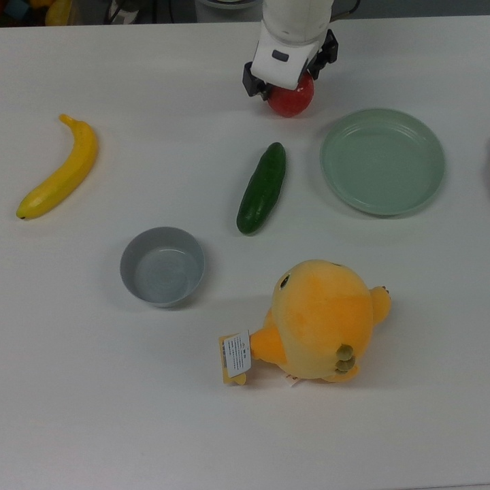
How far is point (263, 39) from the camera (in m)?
0.779
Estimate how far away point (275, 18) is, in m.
0.738
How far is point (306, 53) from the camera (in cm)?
77.8
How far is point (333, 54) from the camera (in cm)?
92.3
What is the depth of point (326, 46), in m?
0.905
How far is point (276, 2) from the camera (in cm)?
69.8
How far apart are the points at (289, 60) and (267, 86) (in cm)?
15.6
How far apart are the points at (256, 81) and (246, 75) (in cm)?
2.0
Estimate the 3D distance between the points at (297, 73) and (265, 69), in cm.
4.2
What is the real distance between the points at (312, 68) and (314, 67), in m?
0.005
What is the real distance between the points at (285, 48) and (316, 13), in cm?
7.8
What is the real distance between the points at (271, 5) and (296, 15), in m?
0.033
